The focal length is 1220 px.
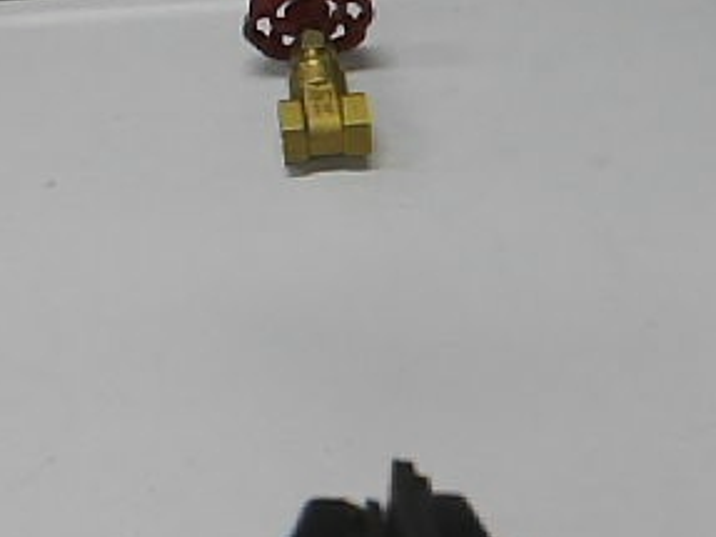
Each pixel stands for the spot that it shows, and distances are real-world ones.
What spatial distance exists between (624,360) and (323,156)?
0.474 ft

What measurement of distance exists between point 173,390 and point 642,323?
0.162m

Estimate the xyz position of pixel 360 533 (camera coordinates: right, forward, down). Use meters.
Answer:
(0.000, 0.114, 0.025)

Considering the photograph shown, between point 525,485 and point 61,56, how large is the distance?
0.898 feet

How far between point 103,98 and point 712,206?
0.245 meters

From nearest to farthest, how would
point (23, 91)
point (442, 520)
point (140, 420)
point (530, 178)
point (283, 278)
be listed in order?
1. point (442, 520)
2. point (140, 420)
3. point (283, 278)
4. point (530, 178)
5. point (23, 91)

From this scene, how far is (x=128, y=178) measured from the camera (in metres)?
0.473

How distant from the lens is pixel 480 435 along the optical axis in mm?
394

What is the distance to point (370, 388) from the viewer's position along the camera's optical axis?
1.336ft

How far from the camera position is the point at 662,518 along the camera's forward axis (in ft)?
1.224

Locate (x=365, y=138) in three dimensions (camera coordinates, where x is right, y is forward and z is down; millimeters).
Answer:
(3, 465, -49)

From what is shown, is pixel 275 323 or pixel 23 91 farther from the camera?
pixel 23 91

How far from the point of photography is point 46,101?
1.646 ft

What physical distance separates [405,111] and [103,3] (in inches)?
5.85

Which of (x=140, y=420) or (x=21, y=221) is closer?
(x=140, y=420)

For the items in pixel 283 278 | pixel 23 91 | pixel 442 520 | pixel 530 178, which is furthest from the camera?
pixel 23 91

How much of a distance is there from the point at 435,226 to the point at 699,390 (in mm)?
113

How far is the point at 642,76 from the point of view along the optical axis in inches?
19.86

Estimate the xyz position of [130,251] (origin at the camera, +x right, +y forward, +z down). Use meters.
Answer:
(-0.083, 0.449, -0.006)

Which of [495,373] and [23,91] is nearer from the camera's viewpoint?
[495,373]

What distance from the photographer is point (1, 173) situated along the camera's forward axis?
1.561 feet

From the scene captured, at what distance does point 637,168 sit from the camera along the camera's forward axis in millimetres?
471

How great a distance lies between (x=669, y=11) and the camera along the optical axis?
531 mm
